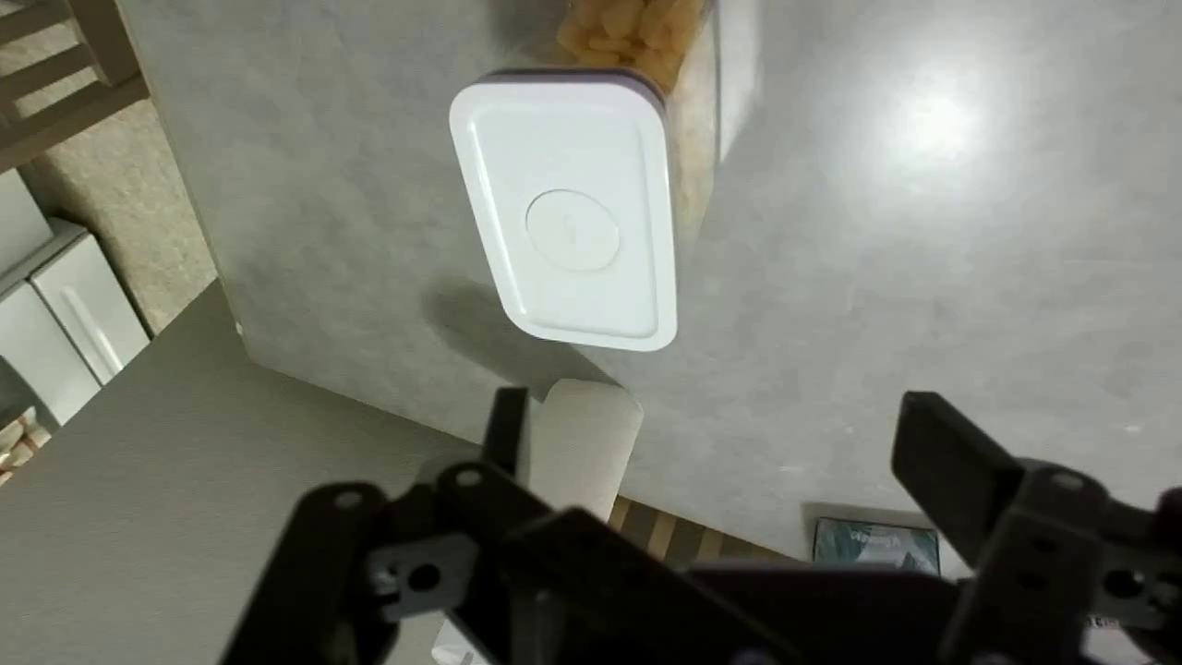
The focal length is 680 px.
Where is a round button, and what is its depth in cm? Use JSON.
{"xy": [572, 229], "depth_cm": 34.7}
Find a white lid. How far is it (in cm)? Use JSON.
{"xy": [556, 132], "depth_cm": 31.0}
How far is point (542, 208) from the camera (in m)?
0.34
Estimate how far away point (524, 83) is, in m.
0.30
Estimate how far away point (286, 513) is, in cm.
81.8
